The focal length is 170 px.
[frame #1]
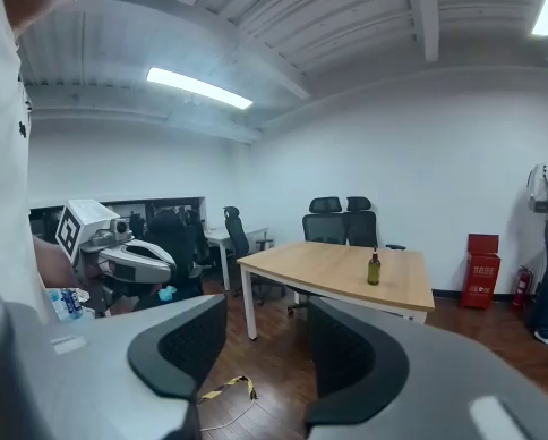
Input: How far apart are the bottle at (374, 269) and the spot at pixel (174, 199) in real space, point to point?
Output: 2.4 metres
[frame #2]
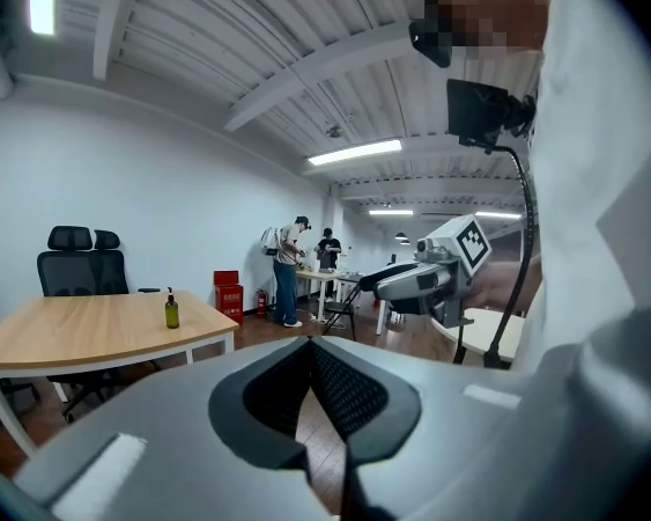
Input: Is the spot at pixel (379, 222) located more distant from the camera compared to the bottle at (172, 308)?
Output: yep
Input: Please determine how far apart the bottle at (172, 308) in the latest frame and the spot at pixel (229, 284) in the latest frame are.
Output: 1.4 metres
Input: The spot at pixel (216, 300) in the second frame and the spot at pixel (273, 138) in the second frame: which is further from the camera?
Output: the spot at pixel (273, 138) in the second frame
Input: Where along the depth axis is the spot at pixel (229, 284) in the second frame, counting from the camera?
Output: 1.8 metres
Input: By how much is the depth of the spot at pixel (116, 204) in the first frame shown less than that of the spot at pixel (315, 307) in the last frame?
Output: 1.0 metres
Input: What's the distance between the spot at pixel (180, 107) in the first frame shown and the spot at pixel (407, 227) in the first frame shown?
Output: 2.6 metres
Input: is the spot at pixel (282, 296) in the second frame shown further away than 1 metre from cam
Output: yep
